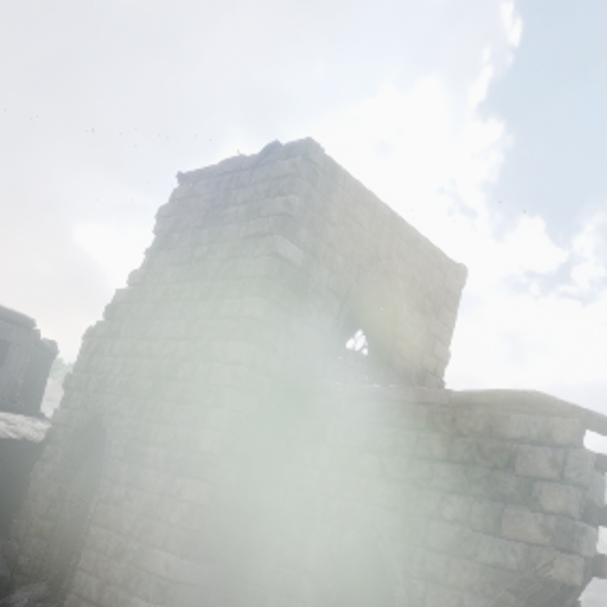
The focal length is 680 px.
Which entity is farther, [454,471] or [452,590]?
[454,471]

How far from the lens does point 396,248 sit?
15.1m

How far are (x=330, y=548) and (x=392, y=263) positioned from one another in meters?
6.58

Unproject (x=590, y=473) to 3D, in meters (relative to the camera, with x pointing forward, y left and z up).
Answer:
(8.17, -3.65, -2.16)

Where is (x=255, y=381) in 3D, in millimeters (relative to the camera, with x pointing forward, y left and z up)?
(12240, 785, -1435)

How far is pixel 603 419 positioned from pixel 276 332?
20.2ft

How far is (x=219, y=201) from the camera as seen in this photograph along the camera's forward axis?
14.8 meters

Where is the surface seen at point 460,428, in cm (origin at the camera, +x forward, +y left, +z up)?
(973, -234, -186)

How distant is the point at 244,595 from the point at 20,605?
15.4 ft

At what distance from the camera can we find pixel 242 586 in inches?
450

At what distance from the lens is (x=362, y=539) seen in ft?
33.2

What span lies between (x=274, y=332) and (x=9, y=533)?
25.2 ft

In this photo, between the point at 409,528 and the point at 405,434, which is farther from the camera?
the point at 405,434

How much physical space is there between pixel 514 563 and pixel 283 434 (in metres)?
5.05

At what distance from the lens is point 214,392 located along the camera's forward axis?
1223cm

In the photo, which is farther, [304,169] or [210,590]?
[304,169]

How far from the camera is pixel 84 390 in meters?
15.5

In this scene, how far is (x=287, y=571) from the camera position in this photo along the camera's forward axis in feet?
35.8

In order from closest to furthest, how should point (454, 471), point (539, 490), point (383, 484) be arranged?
point (539, 490)
point (454, 471)
point (383, 484)

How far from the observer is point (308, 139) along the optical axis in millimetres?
13384

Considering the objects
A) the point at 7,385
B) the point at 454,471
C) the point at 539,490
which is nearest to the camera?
the point at 539,490

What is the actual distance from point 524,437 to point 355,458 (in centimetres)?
297

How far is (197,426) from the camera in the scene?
1218 cm
